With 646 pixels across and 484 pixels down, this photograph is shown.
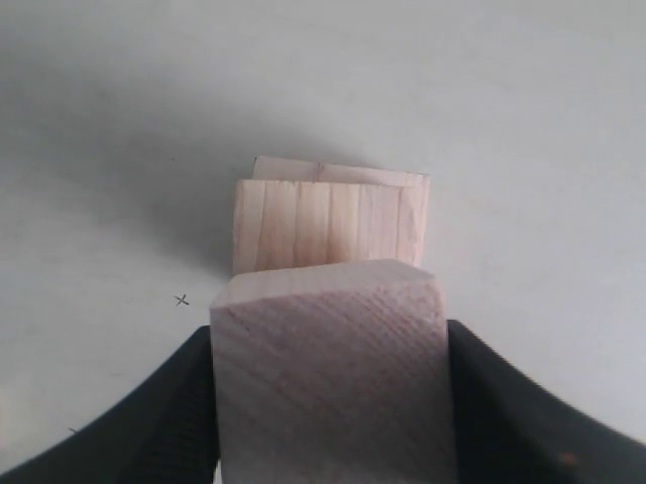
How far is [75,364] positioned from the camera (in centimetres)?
30.7

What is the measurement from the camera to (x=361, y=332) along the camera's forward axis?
99 mm

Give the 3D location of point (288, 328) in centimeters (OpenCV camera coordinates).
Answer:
(-0.7, 2.1, 9.8)

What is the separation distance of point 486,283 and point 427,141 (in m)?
0.091

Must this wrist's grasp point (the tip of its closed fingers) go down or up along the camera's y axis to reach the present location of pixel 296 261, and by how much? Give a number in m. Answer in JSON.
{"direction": "up", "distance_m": 0.021}

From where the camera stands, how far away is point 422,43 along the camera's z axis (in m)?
0.290

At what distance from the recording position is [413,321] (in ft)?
0.328

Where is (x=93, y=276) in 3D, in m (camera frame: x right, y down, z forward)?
(-0.138, 0.033, 0.304)

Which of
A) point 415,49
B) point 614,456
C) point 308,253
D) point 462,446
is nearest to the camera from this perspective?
point 614,456

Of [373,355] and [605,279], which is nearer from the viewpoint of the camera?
[373,355]

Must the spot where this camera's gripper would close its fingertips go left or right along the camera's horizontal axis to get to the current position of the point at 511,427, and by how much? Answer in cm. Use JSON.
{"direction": "right", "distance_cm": 2.6}

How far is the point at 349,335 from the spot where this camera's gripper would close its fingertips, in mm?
24

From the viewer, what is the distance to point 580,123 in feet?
0.952

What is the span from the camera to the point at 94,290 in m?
0.304

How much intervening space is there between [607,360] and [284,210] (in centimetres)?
24.4

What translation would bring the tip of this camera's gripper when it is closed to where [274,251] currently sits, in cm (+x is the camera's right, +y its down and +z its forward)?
(-1.7, -2.5, 4.0)

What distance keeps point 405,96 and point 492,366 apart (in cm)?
22.6

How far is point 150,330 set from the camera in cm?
30.5

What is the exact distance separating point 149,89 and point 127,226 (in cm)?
8.3

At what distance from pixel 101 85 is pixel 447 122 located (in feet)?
0.674

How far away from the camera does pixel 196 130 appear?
29.7cm

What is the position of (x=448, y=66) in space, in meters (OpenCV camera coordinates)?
(0.074, -0.091, 0.290)

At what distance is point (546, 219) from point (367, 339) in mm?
232

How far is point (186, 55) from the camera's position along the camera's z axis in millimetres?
295

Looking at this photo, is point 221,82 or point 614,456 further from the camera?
point 221,82

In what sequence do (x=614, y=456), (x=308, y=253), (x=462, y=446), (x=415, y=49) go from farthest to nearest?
(x=415, y=49) > (x=308, y=253) > (x=462, y=446) > (x=614, y=456)

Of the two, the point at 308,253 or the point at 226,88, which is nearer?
the point at 308,253
